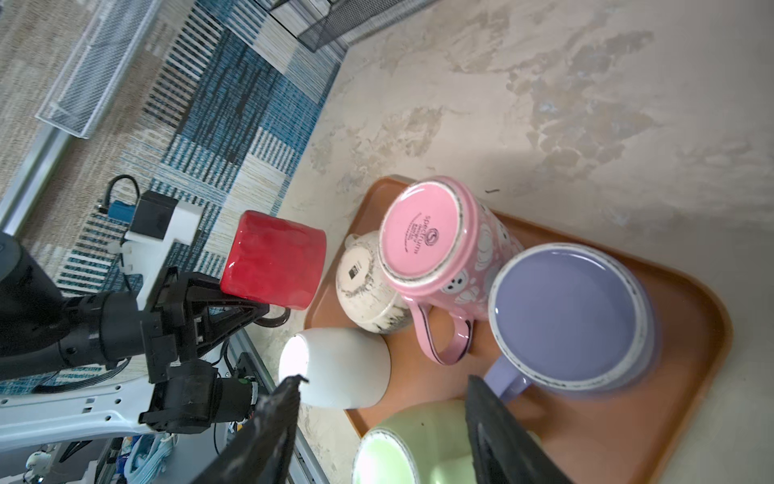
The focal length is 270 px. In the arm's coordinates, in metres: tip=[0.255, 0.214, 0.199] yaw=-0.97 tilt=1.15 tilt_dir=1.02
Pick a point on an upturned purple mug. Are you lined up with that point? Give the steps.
Upturned purple mug: pixel (569, 313)
Going straight down, the gripper lands at: (534, 397)
Error right in the image ~ 0.050 m
Error up in the image ~ 0.036 m
Image right, in the arm's axes = (cos(yaw), sin(yaw)) = (cos(-0.97), sin(-0.97)) = (0.565, -0.825)
Image up, in the arm's axes = (-sin(yaw), cos(yaw)) = (0.825, 0.565)
Move = error right * image right + error up * image up = 0.050 * (0.565, -0.825) + 0.036 * (0.825, 0.565) = (0.058, -0.021) m
Target = tip + move = (0.255, 0.214) + (0.058, -0.021) = (0.313, 0.193) m
Distance to move = sqrt(0.058**2 + (-0.021)**2) = 0.062 m
Lined up (within 0.02 m)? 0.062 >= 0.02, so no
